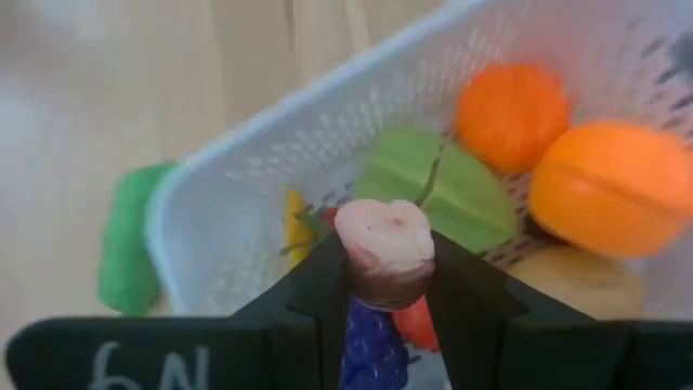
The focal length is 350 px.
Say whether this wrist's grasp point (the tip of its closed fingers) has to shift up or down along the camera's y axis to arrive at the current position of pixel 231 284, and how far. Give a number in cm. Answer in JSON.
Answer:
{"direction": "down", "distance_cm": 2.0}

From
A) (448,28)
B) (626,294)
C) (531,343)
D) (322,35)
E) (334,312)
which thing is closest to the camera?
(531,343)

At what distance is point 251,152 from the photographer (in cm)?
13.5

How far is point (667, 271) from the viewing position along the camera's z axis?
0.519 feet

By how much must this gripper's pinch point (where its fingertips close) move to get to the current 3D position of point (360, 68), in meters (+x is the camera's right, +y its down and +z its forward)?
(-0.006, -0.060, 0.010)

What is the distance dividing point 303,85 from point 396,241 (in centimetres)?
15.0

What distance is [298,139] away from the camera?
144 millimetres

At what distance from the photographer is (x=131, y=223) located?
0.191m

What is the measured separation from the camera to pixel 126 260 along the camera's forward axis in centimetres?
19.1

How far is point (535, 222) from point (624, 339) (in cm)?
14.7

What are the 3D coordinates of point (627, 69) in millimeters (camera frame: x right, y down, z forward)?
(110, -47, 135)

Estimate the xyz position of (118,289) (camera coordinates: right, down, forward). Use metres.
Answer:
(-0.125, 0.054, 0.191)

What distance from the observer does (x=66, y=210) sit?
0.225 metres

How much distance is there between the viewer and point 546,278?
15.6 cm

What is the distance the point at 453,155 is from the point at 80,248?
23.3 cm

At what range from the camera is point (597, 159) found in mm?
123

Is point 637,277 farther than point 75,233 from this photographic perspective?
No

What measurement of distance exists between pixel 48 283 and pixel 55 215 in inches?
1.73

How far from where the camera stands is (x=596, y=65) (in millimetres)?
146

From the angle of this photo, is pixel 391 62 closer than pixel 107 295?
Yes

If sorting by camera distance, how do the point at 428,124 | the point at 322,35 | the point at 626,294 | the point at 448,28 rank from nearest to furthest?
the point at 448,28
the point at 626,294
the point at 428,124
the point at 322,35

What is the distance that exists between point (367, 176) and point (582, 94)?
104 millimetres

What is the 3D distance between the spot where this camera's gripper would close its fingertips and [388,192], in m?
0.055

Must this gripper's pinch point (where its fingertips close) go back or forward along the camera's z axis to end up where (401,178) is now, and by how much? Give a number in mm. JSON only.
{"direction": "forward", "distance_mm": 47}

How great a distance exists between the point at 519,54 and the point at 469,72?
2.4 cm

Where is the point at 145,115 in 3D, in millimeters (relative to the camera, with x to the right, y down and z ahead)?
(-127, -49, 222)

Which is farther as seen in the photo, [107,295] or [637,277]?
[107,295]
